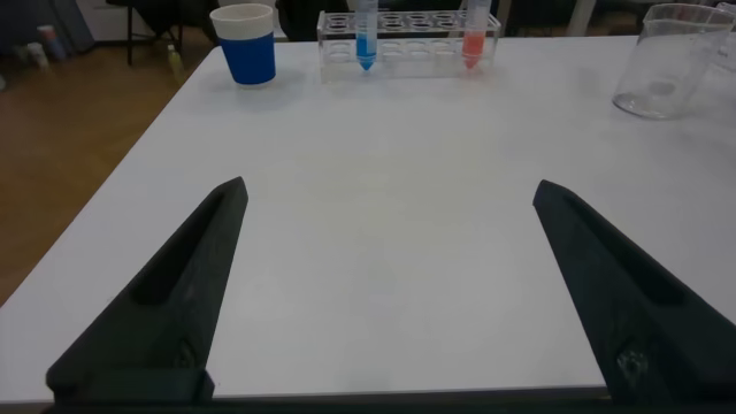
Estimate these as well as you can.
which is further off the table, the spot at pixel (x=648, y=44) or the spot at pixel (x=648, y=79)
the spot at pixel (x=648, y=44)
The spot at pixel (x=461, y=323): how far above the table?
0.0 cm
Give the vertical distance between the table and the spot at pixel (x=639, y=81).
4.0 cm
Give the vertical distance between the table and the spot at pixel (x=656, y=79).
4.8 cm
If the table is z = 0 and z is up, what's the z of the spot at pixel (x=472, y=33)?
5.8 cm
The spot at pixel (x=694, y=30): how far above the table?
9.9 cm
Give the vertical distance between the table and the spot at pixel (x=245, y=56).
4.6 cm
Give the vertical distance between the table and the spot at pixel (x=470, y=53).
3.2 cm
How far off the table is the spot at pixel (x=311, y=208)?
0.0 cm
